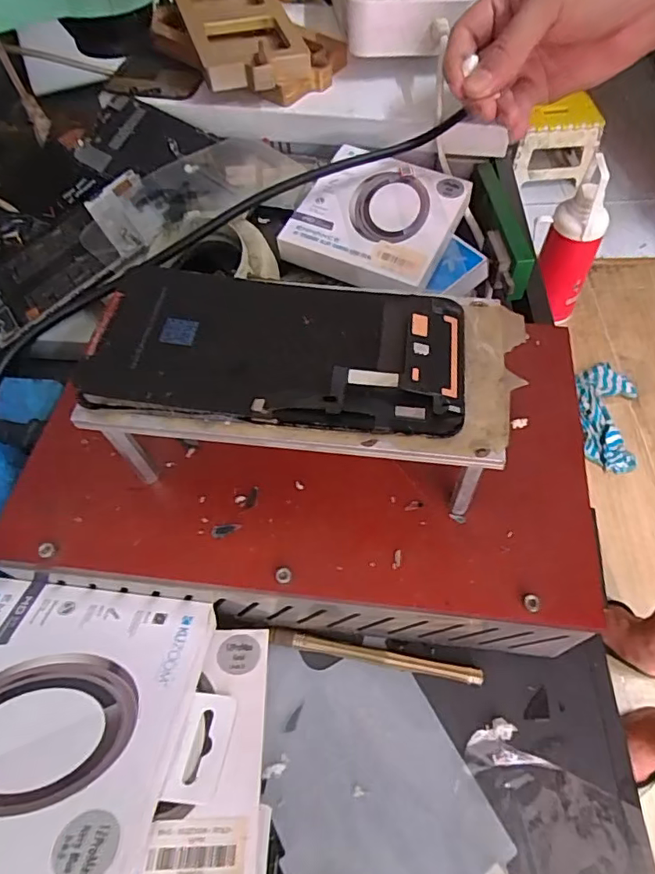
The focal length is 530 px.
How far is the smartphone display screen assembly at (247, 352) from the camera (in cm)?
20.9
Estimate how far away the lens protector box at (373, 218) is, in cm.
37.9
